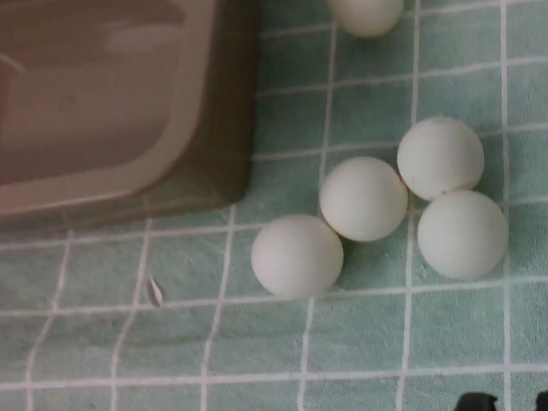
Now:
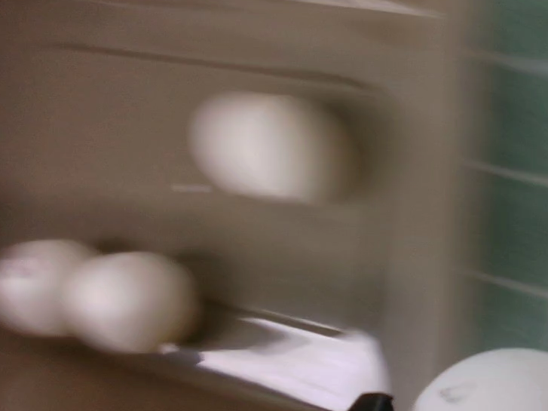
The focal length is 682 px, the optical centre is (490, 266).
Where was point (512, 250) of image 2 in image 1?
[289, 66]
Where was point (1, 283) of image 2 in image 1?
out of view
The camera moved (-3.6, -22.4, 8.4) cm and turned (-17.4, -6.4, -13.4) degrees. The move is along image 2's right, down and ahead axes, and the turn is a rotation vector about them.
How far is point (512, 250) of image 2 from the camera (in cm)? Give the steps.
Same point in image 1: (289, 66)
Lens distortion: small
Without the rotation = (289, 66) rotated by (17.4, 6.4, 13.4) degrees = (429, -220)
Parallax in y = -220 − 250 = -470 px
Pixels from centre = -220 − 266 = -486 px
Depth = (focal length × move down − pixels from centre × move ahead) ÷ parallax = (682 × (-22.4) − (-486) × 8.4) ÷ (-470) = (-15276.8 − (-4082.4)) ÷ (-470) = -11194.4 ÷ (-470) = 23.8 cm
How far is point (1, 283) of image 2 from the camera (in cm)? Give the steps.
Same point in image 1: out of view, so can't triangulate
Depth ≈ 25.4 cm
